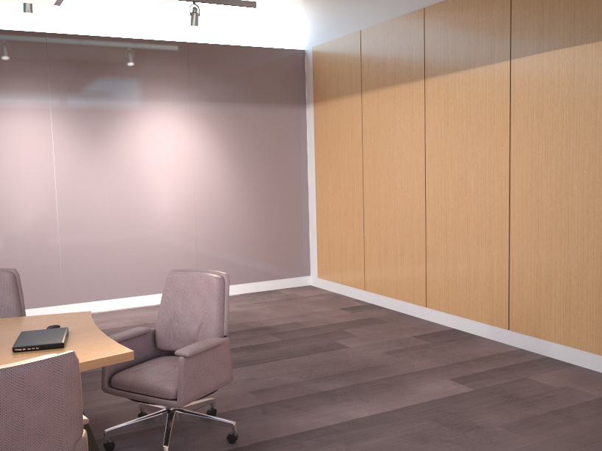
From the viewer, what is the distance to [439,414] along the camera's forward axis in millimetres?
4060

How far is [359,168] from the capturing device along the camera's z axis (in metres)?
7.39

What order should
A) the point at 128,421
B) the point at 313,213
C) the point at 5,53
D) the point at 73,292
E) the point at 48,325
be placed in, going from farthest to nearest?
the point at 313,213, the point at 73,292, the point at 5,53, the point at 128,421, the point at 48,325

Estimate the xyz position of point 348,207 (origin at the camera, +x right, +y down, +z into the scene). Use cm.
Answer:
(56, -21, 765)

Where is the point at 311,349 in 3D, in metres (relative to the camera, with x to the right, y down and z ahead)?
(0.09, 1.07, 5.58)

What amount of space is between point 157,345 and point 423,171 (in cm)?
344

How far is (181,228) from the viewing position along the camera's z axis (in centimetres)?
769

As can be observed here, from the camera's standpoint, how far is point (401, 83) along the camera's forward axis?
662cm

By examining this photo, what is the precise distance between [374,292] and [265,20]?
3778 mm

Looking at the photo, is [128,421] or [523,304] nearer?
[128,421]

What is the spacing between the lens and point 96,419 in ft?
13.5

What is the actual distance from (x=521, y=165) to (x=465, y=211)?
772mm

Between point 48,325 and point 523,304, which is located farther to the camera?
point 523,304

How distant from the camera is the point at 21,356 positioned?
9.57ft

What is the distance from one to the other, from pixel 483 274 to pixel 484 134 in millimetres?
1228

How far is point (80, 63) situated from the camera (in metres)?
7.02

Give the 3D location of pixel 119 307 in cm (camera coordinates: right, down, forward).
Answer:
(-208, 94, 740)

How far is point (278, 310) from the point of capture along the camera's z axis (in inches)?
280

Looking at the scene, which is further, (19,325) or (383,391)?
(383,391)

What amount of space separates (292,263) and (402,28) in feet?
10.8

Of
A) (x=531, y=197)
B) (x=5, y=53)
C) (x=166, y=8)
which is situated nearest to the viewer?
(x=531, y=197)

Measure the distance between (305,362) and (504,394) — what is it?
1568 mm

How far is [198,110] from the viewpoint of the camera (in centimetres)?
769
